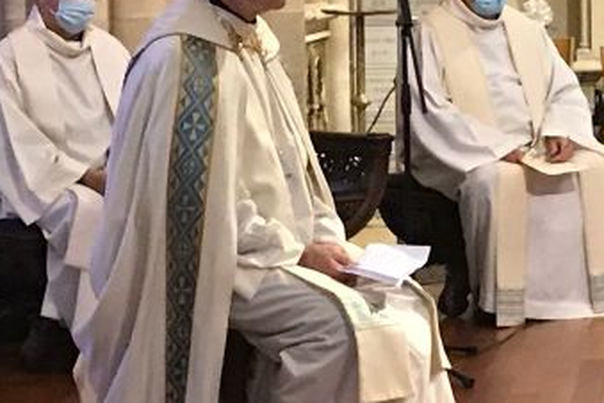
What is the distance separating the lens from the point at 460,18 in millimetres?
7178

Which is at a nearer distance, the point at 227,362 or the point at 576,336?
the point at 227,362

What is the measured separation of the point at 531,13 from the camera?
1014 cm

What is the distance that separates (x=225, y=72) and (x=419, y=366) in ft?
2.62

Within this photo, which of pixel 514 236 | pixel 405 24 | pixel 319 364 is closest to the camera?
pixel 319 364

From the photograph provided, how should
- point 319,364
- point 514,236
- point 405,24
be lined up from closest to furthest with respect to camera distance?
point 319,364 < point 405,24 < point 514,236

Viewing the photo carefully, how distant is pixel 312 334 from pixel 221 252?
0.27 m

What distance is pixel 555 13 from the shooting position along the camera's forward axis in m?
11.2

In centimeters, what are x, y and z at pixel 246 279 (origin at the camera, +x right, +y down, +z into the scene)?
(-12, 17, 393)

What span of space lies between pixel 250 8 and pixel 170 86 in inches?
12.8

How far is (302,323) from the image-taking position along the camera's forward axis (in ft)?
12.7

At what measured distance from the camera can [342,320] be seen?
3.86 metres

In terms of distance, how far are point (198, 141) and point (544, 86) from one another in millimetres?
3515

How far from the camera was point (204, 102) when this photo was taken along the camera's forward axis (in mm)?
3949

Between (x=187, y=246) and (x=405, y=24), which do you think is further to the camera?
(x=405, y=24)

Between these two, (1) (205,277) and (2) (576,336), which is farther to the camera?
(2) (576,336)

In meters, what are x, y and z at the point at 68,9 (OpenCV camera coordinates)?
(-0.81, -0.66, 6.11)

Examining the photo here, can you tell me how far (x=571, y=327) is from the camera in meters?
6.65

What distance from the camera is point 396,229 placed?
22.6ft

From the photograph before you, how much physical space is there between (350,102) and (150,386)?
6.27m

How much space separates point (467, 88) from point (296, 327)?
133 inches

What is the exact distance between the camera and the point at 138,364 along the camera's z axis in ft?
12.8

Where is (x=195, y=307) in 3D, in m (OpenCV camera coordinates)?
(-0.23, 0.23, 3.86)
